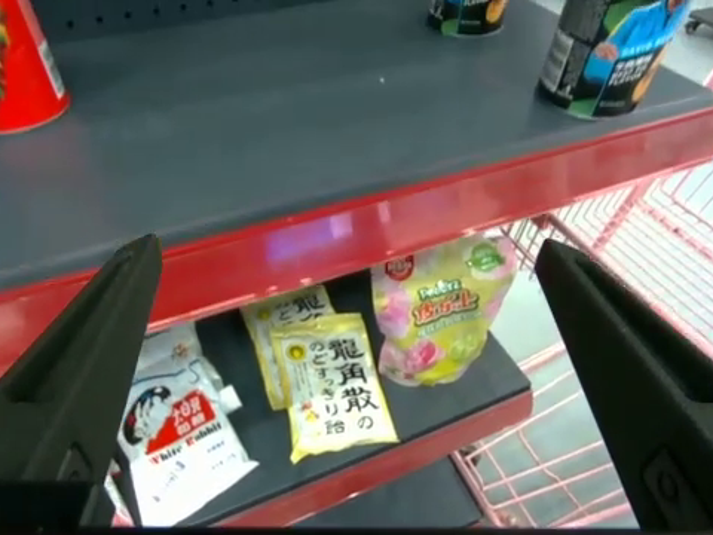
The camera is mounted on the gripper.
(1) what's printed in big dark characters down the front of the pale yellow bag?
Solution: vertical Japanese writing, 龍角散の
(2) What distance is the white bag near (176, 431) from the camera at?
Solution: It's about 54.2cm away.
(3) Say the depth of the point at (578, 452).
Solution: About 113.7cm from the camera.
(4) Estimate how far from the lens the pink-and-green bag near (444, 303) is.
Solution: Close to 58.2cm.
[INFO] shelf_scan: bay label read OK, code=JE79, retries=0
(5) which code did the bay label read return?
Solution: JE79
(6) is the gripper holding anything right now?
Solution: No, the jaws are open and nothing is held between them.
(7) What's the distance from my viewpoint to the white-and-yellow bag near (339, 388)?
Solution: Roughly 61.2cm from the viewpoint.
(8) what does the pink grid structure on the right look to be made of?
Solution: It looks like metal wire with a pink coating.
